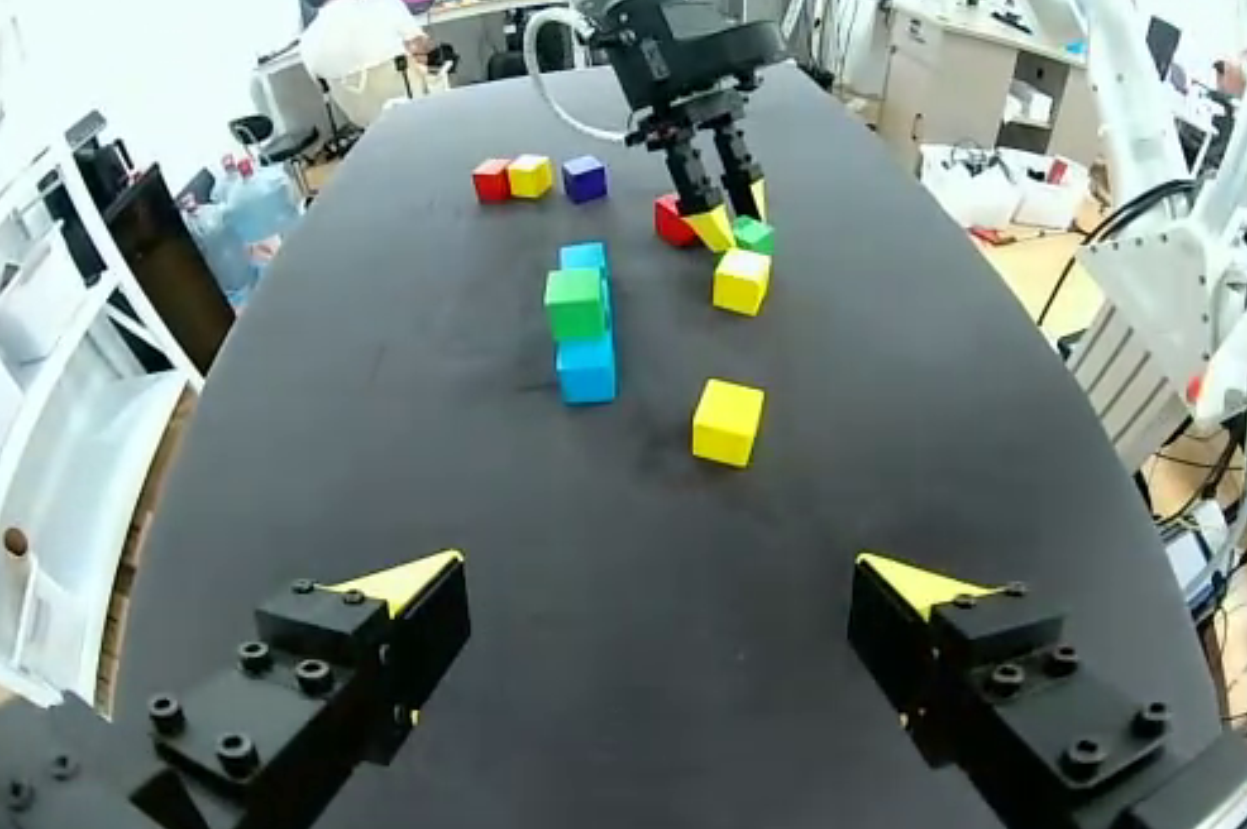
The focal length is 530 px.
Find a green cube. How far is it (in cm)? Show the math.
Position in the image: (572, 299)
Endpoints: (575, 269), (575, 339)
Span in pixels = 339 − 269 = 70 px
Real span ≈ 4.1 cm
Depth = focal length × real span / span in pixels = 530 × 4.1 / 70 = 31.0 cm
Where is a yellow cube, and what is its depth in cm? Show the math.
Position in the image: (729, 408)
Endpoints: (716, 462), (735, 386)
Span in pixels = √((735 − 716)² + (462 − 386)²) = 78 px
Real span ≈ 4.1 cm
Depth = focal length × real span / span in pixels = 530 × 4.1 / 78 = 27.9 cm
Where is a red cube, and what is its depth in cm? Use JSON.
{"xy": [489, 178], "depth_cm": 46.3}
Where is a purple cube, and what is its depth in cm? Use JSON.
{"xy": [585, 173], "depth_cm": 44.8}
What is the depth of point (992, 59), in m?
1.501
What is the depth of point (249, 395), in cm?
32.2
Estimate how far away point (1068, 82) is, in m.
1.532
